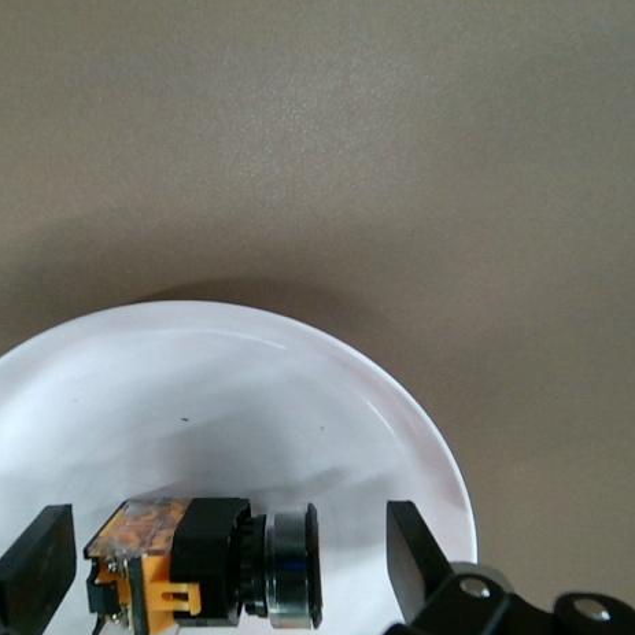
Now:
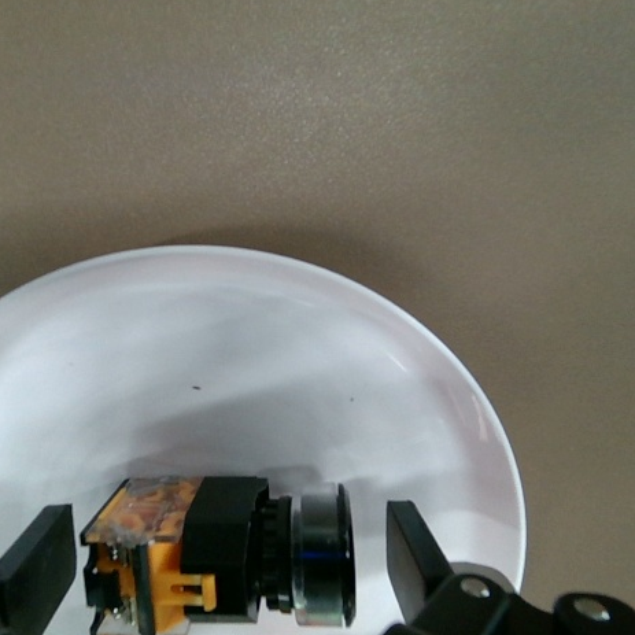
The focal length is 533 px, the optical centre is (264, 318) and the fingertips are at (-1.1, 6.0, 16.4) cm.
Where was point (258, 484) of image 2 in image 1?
[240, 504]
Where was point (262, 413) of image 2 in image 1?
[244, 441]
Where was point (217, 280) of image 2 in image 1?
[201, 327]
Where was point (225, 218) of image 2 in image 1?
[207, 273]
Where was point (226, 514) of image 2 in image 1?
[210, 530]
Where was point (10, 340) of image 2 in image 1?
[22, 381]
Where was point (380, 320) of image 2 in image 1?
[344, 360]
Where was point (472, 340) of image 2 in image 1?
[427, 374]
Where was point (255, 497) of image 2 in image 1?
[237, 515]
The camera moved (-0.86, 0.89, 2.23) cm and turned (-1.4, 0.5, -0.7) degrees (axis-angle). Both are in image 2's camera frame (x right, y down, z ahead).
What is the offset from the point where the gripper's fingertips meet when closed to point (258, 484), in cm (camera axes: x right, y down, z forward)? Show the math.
Match in image 1: (240, 504)
Lens distortion: small
With the camera's turn undone = (240, 504) rotated by (1.4, -0.5, 0.7) degrees = (233, 489)
Parallax in x = 233 - 258 = -25 px
Pixels from centre = 233 - 264 = -31 px
Depth = (focal length * move right - pixels from centre * move ahead) / parallax = (533 * (-0.86) - (-31) * 2.23) / (-25) = (-458.38 - (-69.13)) / (-25) = -389.25 / (-25) = 15.6 cm
Right of the camera = (x - centre x) * depth / focal length = (258 - 264) * 15.6 / 533 = -0.2 cm
Down from the camera = (y - centre y) * depth / focal length = (484 - 318) * 15.6 / 533 = 4.9 cm
Offset = (right, down, depth) - fingertips = (-0.2, 4.9, 15.6) - (-1.1, 6.0, 16.4) = (0.9, -1.1, -0.8) cm
Is that point where the fingertips would close? maybe
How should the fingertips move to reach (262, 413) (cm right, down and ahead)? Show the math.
Match in image 1: (244, 441)
Lens distortion: small
With the camera's turn undone = (244, 441) rotated by (1.4, -0.5, 0.7) degrees = (238, 427)
Parallax in x = 238 - 262 = -24 px
Pixels from centre = 238 - 264 = -26 px
Depth = (focal length * move right - pixels from centre * move ahead) / parallax = (533 * (-0.86) - (-26) * 2.23) / (-24) = (-458.38 - (-57.98)) / (-24) = -400.4 / (-24) = 16.7 cm
Right of the camera = (x - centre x) * depth / focal length = (262 - 264) * 16.7 / 533 = -0.1 cm
Down from the camera = (y - centre y) * depth / focal length = (413 - 318) * 16.7 / 533 = 3.0 cm
Offset = (right, down, depth) - fingertips = (-0.1, 3.0, 16.7) - (-1.1, 6.0, 16.4) = (1.0, -3.0, 0.3) cm
Is that point where the fingertips would close? no
